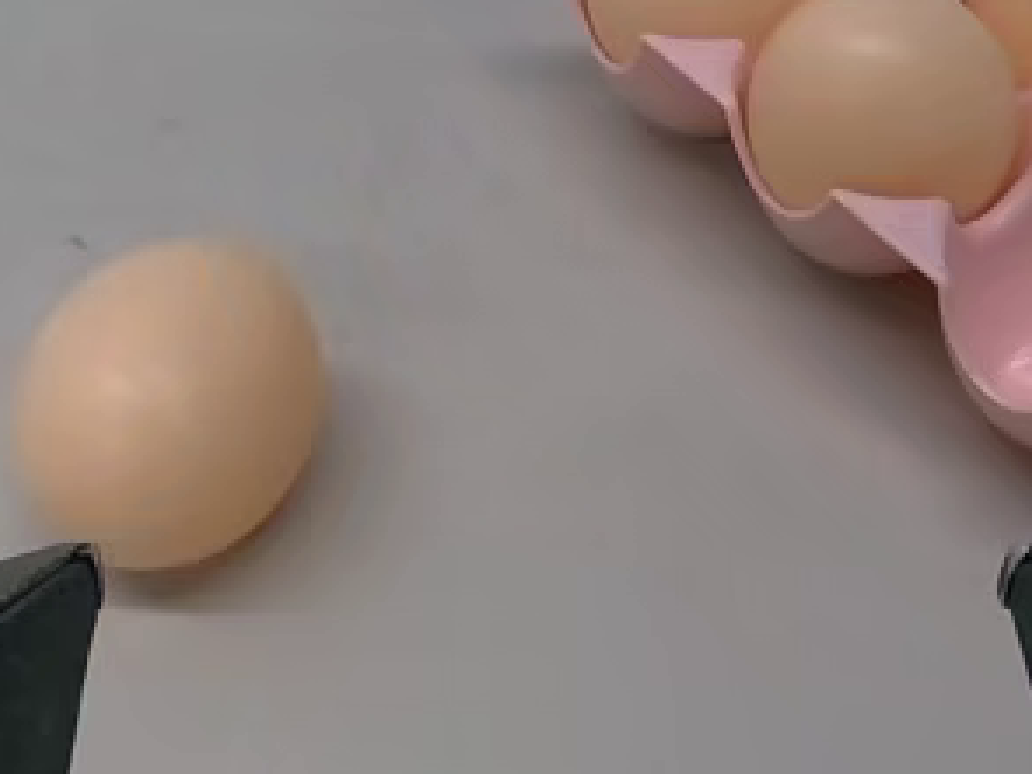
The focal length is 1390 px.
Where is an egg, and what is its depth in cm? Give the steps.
Pixel: (173, 401)
Edges: (173, 243), (173, 569)
Apparent span = 569 - 243 = 326 px
Actual span: about 4.4 cm
Depth = focal length * actual span / apparent span = 1390 * 4.4 / 326 = 18.8 cm
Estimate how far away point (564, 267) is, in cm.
22.8
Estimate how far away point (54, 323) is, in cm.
18.3
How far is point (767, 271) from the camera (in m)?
0.228
